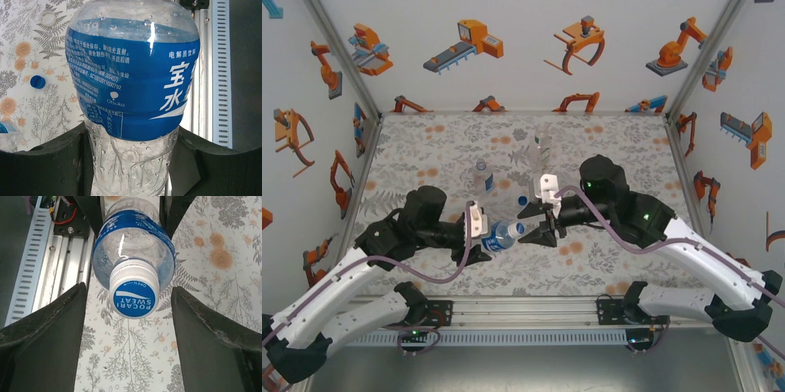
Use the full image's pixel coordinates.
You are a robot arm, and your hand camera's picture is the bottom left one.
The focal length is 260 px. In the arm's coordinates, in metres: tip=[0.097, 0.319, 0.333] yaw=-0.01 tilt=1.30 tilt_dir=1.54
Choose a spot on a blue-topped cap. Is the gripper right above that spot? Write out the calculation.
Blue-topped cap: at (134, 291)
Where the gripper would land: (128, 291)
Gap right in the picture ≈ 0.004 m
Gap up in the picture ≈ -0.001 m
Picture right, in the arm's axes = (cos(yaw), sin(yaw)) = (cos(-0.01), sin(-0.01)) = (1.000, -0.010)
Picture up, in the arm's axes = (-sin(yaw), cos(yaw)) = (0.010, 1.000)
Move = gap right × picture right + gap up × picture up = 0.004 × (1.000, -0.010) + (-0.001) × (0.010, 1.000) = (0.004, -0.001) m
New position = tip + move = (0.097, 0.319) + (0.004, -0.001) = (0.101, 0.318) m
Length of the move = √(0.004² + (-0.001)²) = 0.004 m
Lined up (within 0.02 m)? 0.004 < 0.02, so yes
